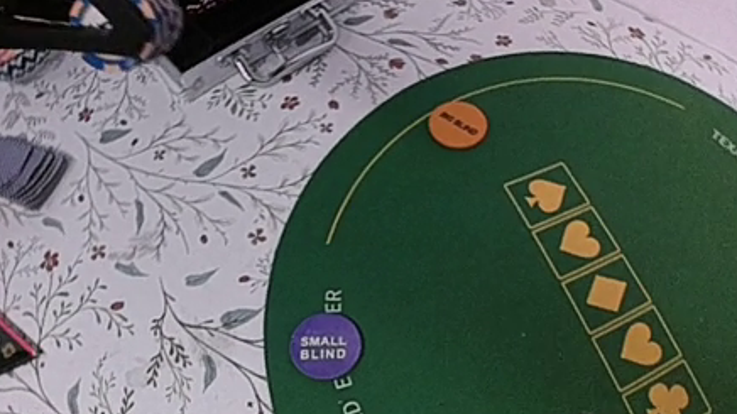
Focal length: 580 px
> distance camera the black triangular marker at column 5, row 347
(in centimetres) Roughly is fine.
39 centimetres
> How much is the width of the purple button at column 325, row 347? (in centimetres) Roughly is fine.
5 centimetres
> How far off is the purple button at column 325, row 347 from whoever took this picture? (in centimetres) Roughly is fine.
37 centimetres
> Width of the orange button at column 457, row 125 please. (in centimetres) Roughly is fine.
5 centimetres
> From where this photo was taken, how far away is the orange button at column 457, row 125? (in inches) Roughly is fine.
18 inches
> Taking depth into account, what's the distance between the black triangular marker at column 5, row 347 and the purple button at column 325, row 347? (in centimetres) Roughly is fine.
25 centimetres
